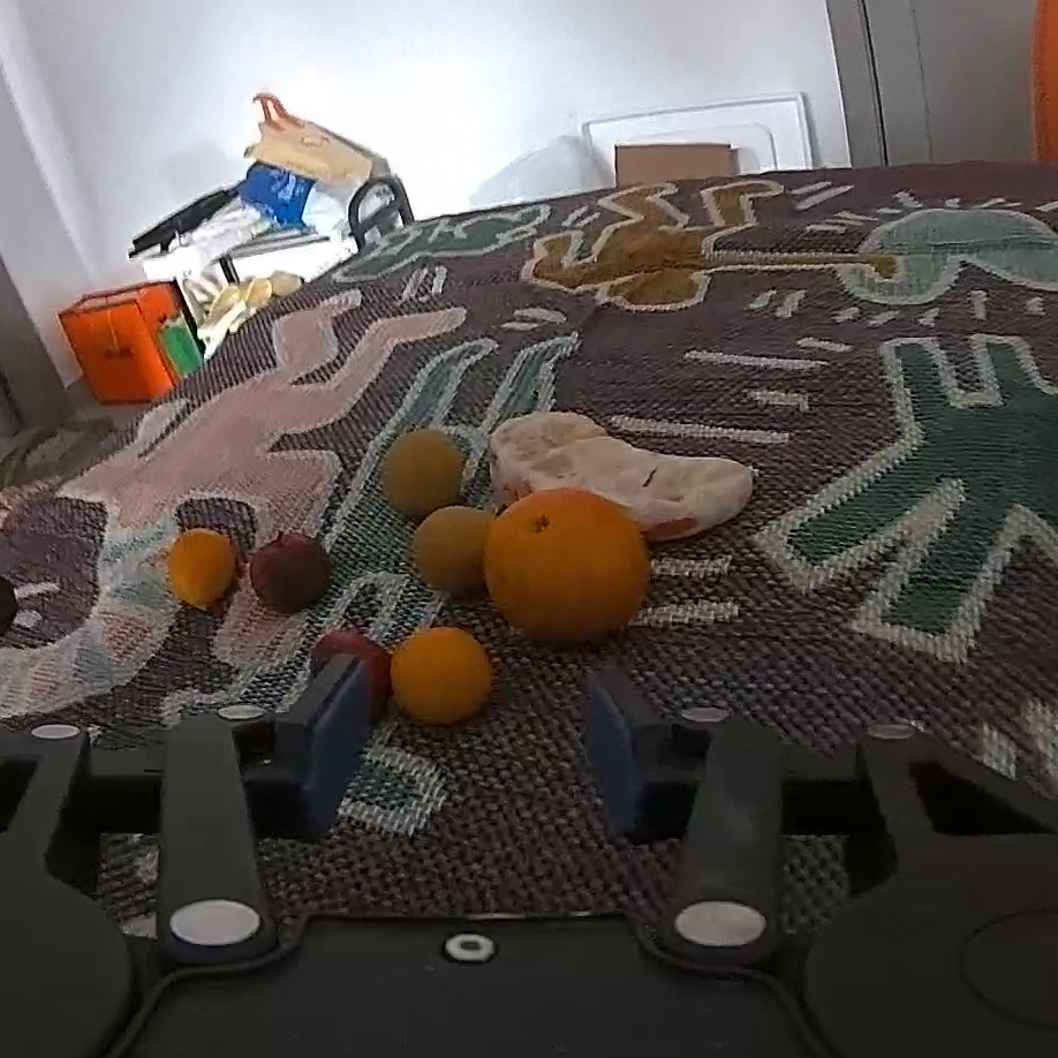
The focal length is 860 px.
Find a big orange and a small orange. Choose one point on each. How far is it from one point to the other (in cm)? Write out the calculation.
Big orange: pixel (564, 559), depth: about 20.6 cm
Small orange: pixel (443, 667), depth: about 20.3 cm
Gap in the image plane: about 3.9 cm
Depth gap = 20.6 - 20.3 = 0.3 cm
Total distance = sqrt(gap in the image plane^2 + depth gap^2) = sqrt(3.9^2 + 0.3^2) = 3.9 cm
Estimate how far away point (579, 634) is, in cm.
21.0
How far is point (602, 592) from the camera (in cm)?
20.5
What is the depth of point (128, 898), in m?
0.163
